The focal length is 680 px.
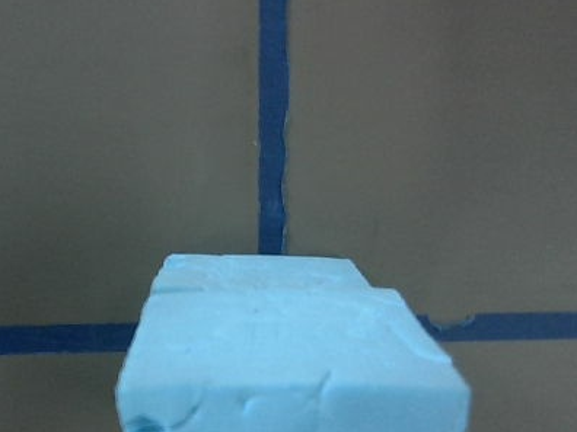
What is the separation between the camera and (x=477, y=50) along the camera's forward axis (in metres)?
0.229

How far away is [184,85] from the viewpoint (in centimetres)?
21.6

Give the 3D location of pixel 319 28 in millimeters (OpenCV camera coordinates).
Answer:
(10, -60, 221)

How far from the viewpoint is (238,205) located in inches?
8.78

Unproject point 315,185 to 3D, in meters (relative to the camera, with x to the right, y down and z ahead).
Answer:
(0.009, -0.010, 0.226)

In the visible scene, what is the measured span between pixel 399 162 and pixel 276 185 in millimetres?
42

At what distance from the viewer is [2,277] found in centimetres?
21.4

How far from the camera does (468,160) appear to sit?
0.233 metres

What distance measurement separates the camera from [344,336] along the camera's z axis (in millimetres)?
146

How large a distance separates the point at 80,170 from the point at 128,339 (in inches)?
2.31

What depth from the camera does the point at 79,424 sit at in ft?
0.733

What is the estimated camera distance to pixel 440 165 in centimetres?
23.2

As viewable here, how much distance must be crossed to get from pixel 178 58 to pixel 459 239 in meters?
0.111

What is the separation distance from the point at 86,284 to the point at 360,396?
0.124m

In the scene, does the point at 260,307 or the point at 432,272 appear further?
the point at 432,272

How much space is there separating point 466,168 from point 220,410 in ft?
0.466

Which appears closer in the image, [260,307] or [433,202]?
[260,307]

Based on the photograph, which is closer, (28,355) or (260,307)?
(260,307)

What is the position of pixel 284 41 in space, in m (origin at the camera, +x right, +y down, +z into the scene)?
(-0.001, -0.056, 0.220)

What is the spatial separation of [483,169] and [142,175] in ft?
0.372

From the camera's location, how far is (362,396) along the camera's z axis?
125mm
